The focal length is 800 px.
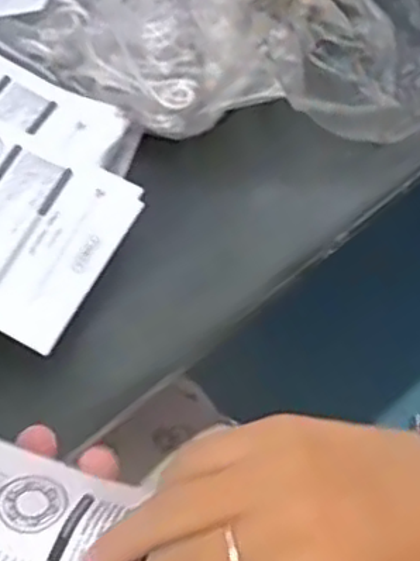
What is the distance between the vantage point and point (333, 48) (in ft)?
1.47

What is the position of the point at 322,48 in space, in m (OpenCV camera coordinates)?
(0.063, -0.130, 0.446)

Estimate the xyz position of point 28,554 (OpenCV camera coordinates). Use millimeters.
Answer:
(-64, 97, 287)

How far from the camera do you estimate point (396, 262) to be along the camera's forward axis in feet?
4.83

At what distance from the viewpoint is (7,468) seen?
27.6cm

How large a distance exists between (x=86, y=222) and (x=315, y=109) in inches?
5.32

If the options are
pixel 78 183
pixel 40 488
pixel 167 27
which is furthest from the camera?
pixel 167 27

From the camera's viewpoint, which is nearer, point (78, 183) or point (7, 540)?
point (7, 540)

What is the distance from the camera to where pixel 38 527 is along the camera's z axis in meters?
0.29

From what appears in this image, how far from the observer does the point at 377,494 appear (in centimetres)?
25.0

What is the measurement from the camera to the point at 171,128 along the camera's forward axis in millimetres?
429

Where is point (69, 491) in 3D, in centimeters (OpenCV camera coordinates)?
(-4.9, 7.4, 28.4)

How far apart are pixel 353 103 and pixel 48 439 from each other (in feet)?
0.85

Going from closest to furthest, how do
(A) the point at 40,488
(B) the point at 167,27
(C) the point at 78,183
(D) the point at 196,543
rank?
(D) the point at 196,543, (A) the point at 40,488, (C) the point at 78,183, (B) the point at 167,27

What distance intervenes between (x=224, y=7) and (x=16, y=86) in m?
0.12

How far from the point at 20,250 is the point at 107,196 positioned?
0.05 meters

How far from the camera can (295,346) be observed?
155.4cm

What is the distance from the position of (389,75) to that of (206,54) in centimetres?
11.1

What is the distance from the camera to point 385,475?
0.840 ft

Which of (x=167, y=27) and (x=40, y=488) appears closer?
(x=40, y=488)

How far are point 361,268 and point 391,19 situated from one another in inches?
41.31

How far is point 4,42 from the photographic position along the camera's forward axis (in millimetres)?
426
